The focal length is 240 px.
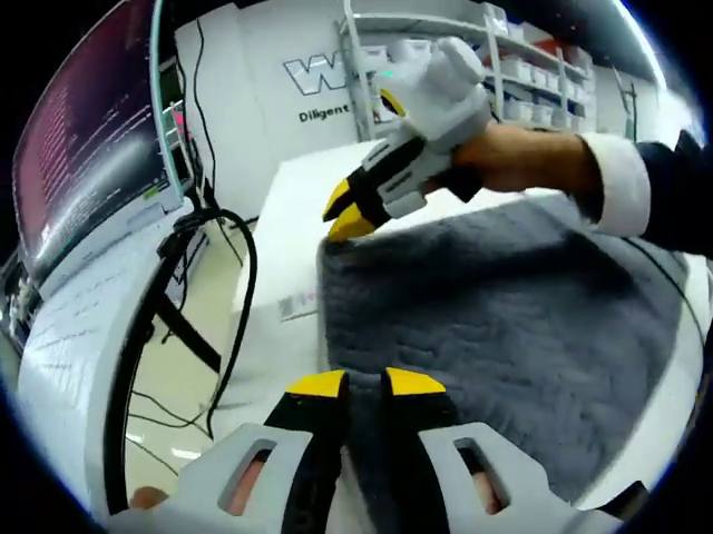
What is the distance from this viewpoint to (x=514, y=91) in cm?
226.2

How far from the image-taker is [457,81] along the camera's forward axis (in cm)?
10.5

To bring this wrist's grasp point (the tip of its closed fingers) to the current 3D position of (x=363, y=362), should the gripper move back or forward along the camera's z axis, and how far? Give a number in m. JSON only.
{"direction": "forward", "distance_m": 0.038}

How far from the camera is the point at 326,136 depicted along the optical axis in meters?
2.307

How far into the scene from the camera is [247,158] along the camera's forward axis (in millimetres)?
2058

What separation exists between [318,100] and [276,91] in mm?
460

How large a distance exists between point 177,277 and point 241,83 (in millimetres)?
1917

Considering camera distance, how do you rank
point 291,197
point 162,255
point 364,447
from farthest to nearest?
point 291,197
point 364,447
point 162,255

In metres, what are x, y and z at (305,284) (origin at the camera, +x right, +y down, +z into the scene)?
(-0.059, 0.019, 0.248)

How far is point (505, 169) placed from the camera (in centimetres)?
15.9

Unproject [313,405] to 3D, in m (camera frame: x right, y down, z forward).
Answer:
(-0.018, 0.053, 0.077)

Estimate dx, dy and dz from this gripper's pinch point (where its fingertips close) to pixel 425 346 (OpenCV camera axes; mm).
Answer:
(50, 9, 40)

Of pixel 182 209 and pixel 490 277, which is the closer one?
pixel 182 209

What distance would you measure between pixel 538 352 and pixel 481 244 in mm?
144

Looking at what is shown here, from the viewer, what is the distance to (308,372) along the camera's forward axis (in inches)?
6.53

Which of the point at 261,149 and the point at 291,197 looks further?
the point at 261,149

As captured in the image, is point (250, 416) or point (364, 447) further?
point (250, 416)

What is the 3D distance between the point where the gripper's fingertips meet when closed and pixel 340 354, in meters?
0.051

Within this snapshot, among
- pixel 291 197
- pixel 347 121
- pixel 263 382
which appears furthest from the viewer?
pixel 347 121

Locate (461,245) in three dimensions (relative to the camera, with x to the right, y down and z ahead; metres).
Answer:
(0.114, -0.024, 0.250)

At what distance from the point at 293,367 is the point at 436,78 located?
0.758 ft

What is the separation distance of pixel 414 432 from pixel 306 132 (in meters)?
2.694

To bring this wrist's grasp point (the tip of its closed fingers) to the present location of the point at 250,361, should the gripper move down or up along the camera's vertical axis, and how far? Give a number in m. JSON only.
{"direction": "down", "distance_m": 0.032}

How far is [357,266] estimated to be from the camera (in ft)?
0.825

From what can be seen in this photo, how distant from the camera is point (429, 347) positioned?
163mm

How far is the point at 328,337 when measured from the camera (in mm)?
186

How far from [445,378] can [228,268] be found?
2.111 metres
